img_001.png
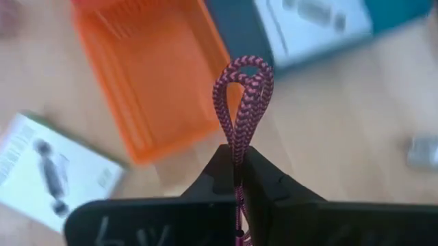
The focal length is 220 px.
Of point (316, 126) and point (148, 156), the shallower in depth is point (148, 156).
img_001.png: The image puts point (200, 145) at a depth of 25 cm.
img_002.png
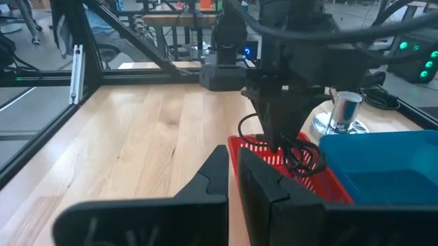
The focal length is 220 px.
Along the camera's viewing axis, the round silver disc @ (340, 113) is 38 cm out.
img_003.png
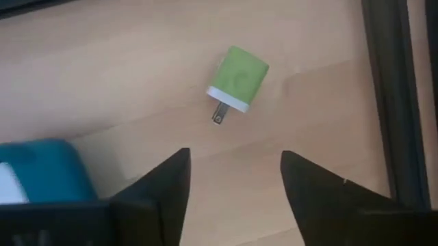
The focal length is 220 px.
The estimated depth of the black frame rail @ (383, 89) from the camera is 19 cm.
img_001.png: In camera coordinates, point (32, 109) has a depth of 24 cm.
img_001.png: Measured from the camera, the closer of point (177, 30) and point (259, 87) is point (259, 87).
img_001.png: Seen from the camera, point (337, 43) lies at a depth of 25 cm.
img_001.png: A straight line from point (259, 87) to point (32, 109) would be 27 cm long.
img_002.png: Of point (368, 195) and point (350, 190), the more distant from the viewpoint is point (368, 195).
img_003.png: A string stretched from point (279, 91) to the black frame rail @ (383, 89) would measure 9 cm.
